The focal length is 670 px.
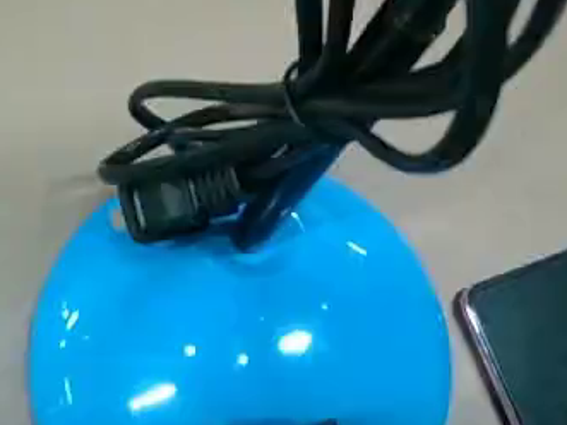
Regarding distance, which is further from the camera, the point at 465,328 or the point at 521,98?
the point at 521,98

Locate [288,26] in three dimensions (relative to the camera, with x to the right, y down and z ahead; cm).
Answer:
(0.2, -7.5, 27.5)

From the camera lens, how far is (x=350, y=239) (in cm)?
23.2

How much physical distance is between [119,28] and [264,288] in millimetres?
114

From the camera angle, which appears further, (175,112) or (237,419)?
(175,112)

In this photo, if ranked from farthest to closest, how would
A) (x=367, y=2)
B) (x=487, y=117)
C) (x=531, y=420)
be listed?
(x=367, y=2) → (x=531, y=420) → (x=487, y=117)

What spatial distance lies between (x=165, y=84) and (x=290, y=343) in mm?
91

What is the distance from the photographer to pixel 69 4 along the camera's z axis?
0.820 feet

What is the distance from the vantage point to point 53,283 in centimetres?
20.4

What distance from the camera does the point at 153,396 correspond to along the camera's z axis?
0.643ft

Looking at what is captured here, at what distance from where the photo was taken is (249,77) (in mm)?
260

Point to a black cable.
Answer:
(430, 31)

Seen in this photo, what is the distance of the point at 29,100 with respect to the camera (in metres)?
0.232

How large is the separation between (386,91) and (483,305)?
152mm

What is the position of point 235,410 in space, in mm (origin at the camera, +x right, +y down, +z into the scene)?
(-15, 61, 202)

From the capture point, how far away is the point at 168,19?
0.260 m

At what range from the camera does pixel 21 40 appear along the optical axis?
23.9 cm
